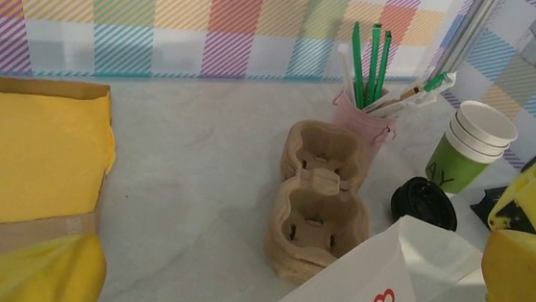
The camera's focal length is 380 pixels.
Q: How far am I from the brown two-cup carrier at column 314, row 200, measured at the fingertips? (Unit: centimetres) Round it. Digits only.
A: 35
